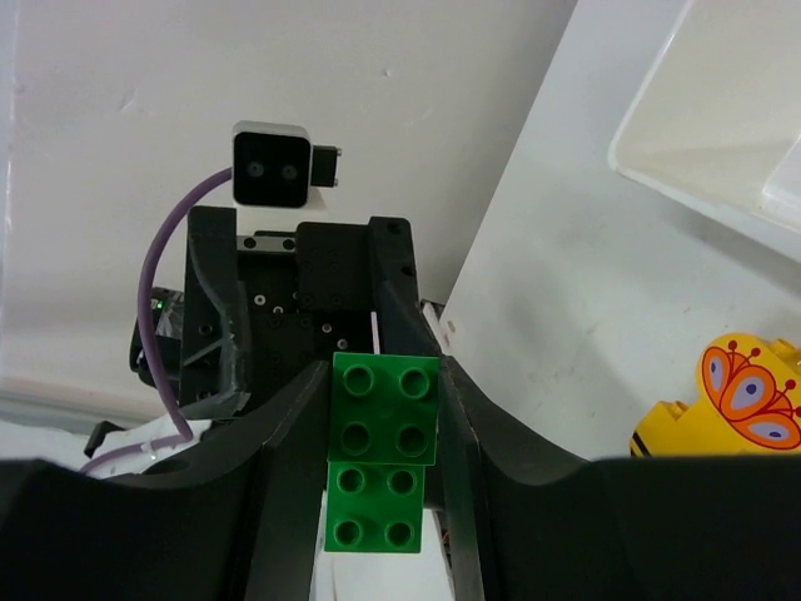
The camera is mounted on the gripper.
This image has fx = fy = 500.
my fingertips and the green brick @ (384, 395): how far apart? Answer in centimetres.
Answer: From the fingertips, the distance to the green brick @ (384, 395) comes to 0.9 centimetres.
